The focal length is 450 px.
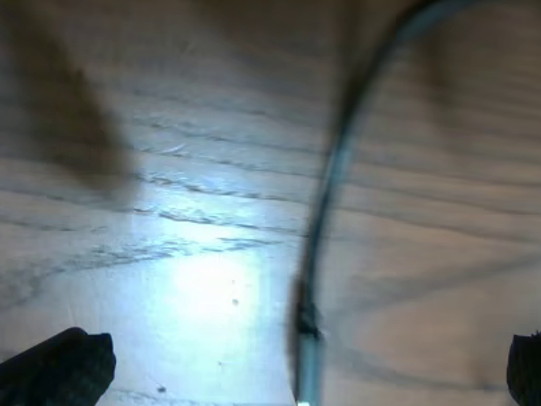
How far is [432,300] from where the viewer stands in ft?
0.53

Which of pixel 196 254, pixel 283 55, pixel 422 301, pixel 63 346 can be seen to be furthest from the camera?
pixel 422 301

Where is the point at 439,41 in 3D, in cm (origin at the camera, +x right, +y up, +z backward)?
(4.7, 4.5, -11.9)

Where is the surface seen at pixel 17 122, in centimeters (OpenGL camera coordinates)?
(-6.1, 2.0, -11.4)

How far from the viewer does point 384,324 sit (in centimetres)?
16.3

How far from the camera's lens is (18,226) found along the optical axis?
125 mm

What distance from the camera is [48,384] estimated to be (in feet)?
0.28

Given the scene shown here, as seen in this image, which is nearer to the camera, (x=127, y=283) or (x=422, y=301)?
(x=127, y=283)

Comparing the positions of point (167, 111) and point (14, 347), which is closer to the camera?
point (167, 111)

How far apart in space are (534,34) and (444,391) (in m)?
0.15

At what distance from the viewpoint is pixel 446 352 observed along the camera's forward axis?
0.576 ft

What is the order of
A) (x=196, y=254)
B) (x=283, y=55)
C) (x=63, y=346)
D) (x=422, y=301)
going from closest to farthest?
(x=63, y=346), (x=283, y=55), (x=196, y=254), (x=422, y=301)

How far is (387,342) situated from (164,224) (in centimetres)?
9.6

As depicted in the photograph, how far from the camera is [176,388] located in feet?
0.53

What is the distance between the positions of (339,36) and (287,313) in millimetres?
91

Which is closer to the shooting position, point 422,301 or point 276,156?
point 276,156

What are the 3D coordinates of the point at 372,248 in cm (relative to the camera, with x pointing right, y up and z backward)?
(3.4, -1.5, -14.7)

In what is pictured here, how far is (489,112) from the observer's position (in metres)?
0.13

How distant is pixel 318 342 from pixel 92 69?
115mm

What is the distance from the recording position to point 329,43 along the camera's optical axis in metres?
0.12

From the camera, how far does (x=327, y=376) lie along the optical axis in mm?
170

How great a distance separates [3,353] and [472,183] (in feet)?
0.52

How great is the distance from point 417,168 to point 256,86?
0.06 m
